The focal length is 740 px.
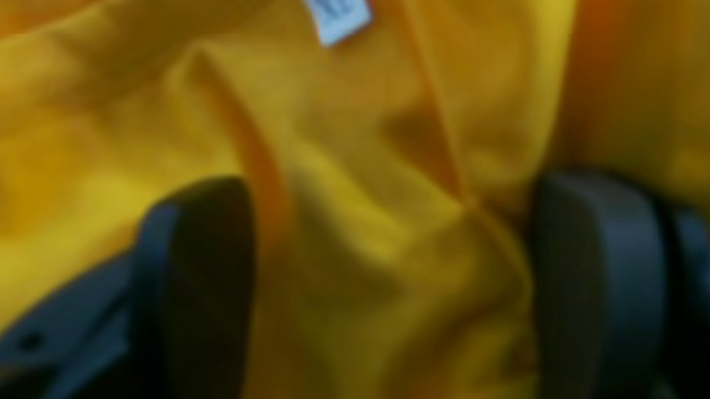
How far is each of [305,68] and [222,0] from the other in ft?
0.057

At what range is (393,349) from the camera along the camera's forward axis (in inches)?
3.98

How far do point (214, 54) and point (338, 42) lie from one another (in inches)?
0.80

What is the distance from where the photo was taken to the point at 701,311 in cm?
7.8

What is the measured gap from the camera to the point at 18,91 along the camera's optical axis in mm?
123

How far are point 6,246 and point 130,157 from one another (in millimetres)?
24

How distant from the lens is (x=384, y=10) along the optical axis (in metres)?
0.112

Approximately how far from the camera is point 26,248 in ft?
0.395

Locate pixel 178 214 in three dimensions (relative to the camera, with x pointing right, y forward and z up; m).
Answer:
(-0.021, 0.090, -0.002)

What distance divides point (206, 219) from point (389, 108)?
0.103 ft

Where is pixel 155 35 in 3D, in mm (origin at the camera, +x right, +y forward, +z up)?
(-31, 122, 25)

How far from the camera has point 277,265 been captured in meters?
0.111

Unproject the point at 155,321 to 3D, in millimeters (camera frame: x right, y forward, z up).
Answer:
(-22, 84, -14)

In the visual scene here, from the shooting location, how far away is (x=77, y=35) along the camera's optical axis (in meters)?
0.123

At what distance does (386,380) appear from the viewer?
10.2 centimetres

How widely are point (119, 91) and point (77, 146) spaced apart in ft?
0.037

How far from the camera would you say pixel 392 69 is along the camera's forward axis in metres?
0.110
